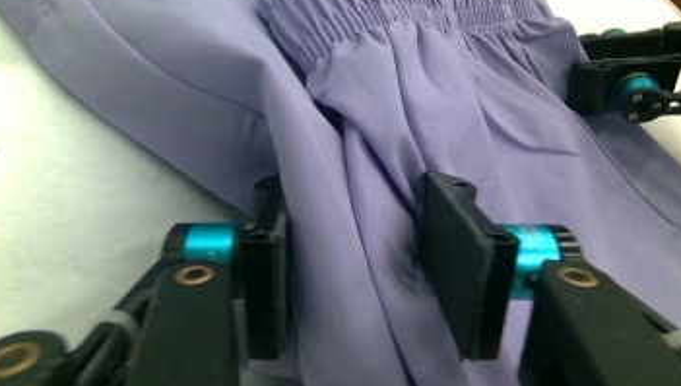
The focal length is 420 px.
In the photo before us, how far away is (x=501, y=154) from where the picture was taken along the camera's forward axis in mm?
139

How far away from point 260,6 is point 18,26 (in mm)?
65

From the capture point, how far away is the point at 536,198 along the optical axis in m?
0.136

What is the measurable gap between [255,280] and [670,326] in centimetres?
6.5

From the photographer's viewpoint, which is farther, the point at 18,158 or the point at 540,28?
the point at 540,28

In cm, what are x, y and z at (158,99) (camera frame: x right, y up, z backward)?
(-4.5, 2.3, -10.3)

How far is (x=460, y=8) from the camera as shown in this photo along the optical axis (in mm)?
159

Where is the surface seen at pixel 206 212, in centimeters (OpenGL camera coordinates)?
(-3.3, -0.5, -10.1)

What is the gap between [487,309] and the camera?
0.073 meters

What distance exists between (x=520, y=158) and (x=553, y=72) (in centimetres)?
6.9

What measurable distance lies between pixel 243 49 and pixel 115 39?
0.129 feet

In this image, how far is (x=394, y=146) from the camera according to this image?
0.310 ft

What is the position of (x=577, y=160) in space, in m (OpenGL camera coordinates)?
(0.085, 0.012, -0.154)

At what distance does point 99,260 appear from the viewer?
0.090 meters

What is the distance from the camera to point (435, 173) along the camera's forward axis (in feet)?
0.317

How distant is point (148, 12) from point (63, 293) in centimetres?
7.0

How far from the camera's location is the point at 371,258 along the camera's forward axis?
0.277 feet

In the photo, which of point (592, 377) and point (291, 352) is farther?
point (291, 352)

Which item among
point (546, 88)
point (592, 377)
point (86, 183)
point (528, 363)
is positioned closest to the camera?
point (592, 377)

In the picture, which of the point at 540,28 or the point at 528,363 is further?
the point at 540,28

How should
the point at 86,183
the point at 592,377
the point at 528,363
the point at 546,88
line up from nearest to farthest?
the point at 592,377
the point at 528,363
the point at 86,183
the point at 546,88

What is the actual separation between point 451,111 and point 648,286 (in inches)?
4.28

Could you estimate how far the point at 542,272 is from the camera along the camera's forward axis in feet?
0.238
